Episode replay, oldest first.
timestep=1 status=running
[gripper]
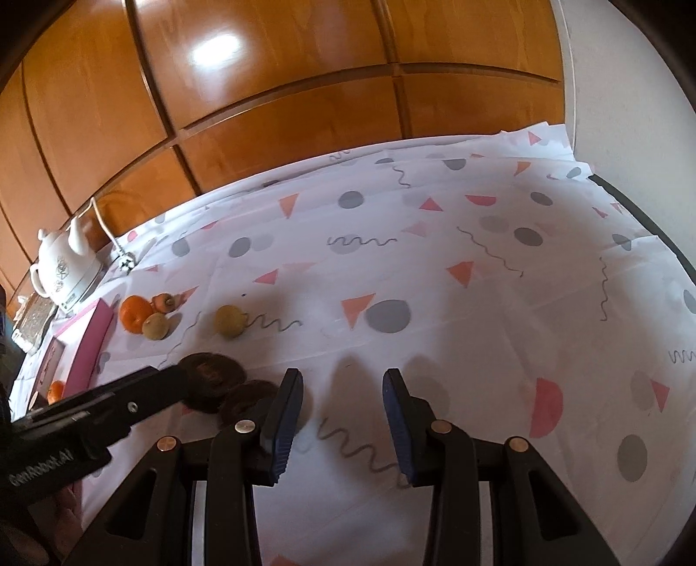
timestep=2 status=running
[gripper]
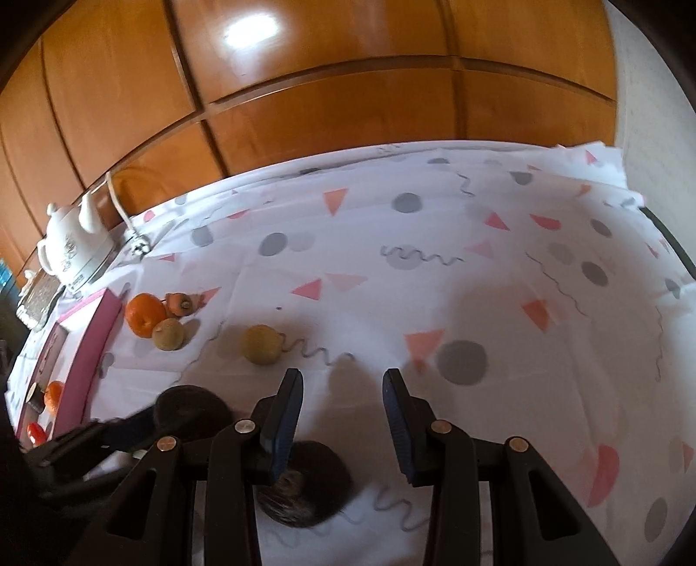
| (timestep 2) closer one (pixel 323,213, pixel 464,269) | pixel 464,269 |
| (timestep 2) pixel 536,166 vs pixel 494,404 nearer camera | pixel 494,404 |
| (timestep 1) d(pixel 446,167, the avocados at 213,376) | 309 mm |
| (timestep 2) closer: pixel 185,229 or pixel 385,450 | pixel 385,450 |
